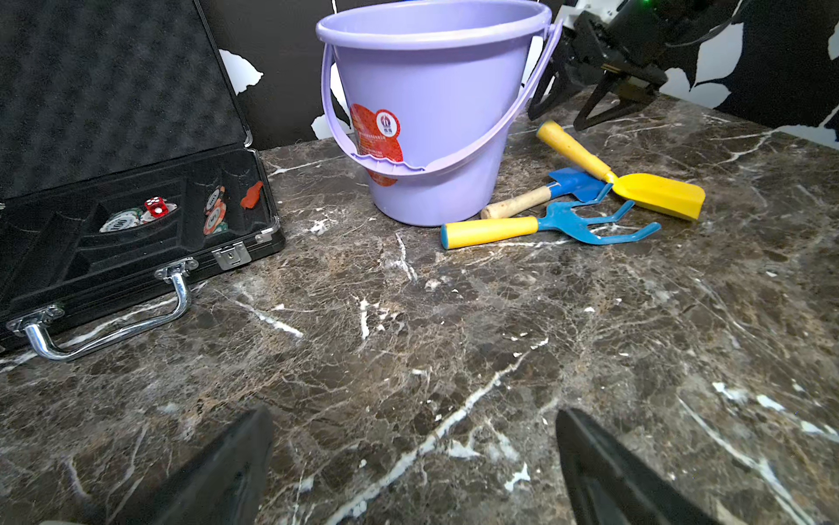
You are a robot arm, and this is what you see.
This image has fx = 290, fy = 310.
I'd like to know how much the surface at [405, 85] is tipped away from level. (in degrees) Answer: 81 degrees
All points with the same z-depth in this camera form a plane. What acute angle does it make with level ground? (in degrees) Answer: 45 degrees
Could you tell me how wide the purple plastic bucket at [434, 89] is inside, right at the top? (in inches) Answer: 7 in
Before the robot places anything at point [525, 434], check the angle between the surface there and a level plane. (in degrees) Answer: 0 degrees
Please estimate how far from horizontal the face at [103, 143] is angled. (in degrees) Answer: 76 degrees
